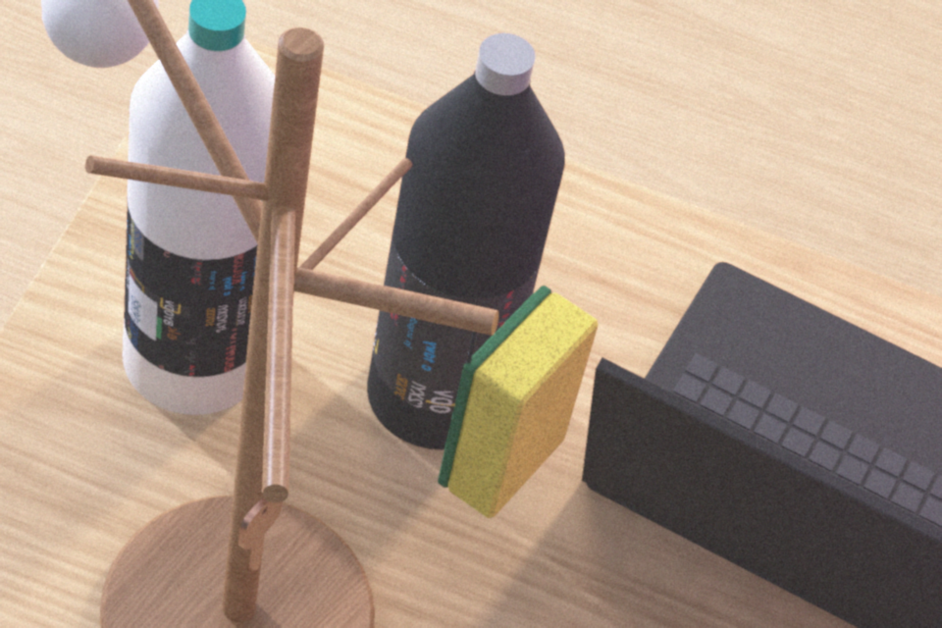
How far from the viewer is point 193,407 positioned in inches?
57.92

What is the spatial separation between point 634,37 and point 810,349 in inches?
53.09

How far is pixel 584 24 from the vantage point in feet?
9.39

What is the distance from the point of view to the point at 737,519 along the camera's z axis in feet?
4.57

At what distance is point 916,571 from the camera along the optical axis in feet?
4.33

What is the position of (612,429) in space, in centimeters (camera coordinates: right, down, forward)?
(8.1, 6.6, 137.1)

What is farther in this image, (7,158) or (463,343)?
(7,158)

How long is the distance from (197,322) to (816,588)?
39.8cm

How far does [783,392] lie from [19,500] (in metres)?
0.48

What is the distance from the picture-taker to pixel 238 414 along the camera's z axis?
1.48 metres

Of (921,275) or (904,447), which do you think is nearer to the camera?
(904,447)

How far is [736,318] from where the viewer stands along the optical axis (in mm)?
1564

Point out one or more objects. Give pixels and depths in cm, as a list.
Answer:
- sponge (516, 400): 113.4 cm
- bottle (464, 233): 131.8 cm

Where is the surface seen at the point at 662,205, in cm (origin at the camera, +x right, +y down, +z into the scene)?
(13.0, -7.4, 163.0)

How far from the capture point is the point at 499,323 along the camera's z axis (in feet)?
4.57

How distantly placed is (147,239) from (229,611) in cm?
21.7

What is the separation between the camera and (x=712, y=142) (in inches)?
109.18
